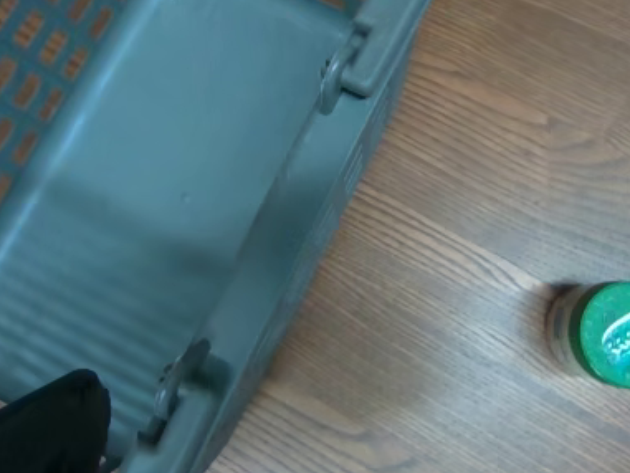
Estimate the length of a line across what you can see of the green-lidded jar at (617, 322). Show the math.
Real size ≈ 6.2 cm
Edges: (617, 281), (617, 386)
Size in the image = 386 − 281 = 105 px
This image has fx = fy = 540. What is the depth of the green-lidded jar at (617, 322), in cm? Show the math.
Distance = focal length × real size / size in the image = 540 × 6.2 / 105 = 31.9 cm
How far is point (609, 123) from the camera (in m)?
0.437
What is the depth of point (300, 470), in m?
0.395
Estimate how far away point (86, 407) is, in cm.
8.9
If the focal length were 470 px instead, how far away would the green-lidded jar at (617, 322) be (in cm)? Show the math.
Distance = focal length × real size / size in the image = 470 × 6.2 / 105 = 27.8 cm
